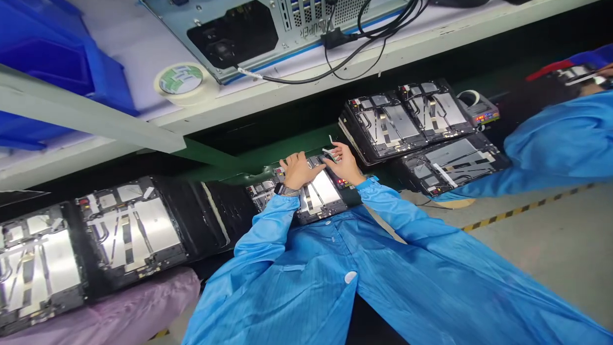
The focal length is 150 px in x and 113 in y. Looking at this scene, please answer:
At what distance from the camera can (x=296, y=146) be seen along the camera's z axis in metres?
0.80

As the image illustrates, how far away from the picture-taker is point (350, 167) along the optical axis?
405mm

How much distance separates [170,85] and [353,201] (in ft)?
2.08

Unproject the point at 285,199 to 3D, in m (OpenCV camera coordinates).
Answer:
(-0.049, 0.085, 0.370)

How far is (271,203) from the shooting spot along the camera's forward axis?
1.206 feet

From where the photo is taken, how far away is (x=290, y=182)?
0.39 m

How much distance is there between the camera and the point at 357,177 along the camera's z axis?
0.40 m

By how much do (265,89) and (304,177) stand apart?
0.25 metres

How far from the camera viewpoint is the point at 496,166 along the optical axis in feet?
1.29

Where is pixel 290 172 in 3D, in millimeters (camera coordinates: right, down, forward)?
(-42, 1, 416)

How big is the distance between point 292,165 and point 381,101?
353 mm

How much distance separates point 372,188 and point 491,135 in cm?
79.6

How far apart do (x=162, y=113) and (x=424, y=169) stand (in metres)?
0.63

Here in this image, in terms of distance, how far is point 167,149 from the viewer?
0.34m

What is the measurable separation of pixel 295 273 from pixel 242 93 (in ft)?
1.39

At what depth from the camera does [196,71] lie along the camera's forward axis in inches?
11.59

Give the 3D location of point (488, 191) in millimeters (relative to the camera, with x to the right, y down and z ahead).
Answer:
(901, 125, 700)

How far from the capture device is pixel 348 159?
406mm
